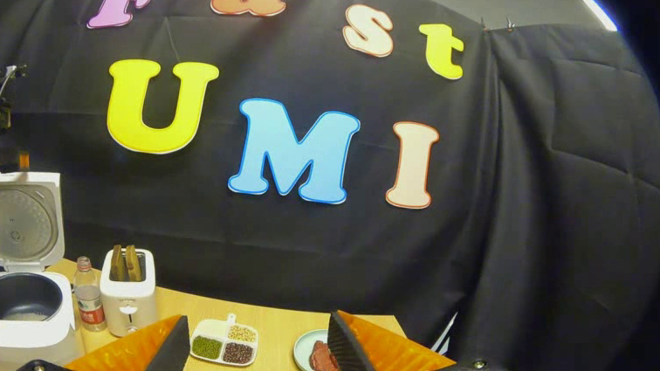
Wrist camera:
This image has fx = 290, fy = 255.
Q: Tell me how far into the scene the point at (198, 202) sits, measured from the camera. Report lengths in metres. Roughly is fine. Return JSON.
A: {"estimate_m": 0.70}
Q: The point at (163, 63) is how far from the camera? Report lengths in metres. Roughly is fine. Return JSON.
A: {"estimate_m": 0.60}
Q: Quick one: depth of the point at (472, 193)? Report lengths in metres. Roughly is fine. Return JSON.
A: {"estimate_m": 0.92}
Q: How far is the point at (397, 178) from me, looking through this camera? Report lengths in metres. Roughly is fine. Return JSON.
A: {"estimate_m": 0.84}
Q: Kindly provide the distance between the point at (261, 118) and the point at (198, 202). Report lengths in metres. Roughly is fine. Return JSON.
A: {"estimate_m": 0.32}
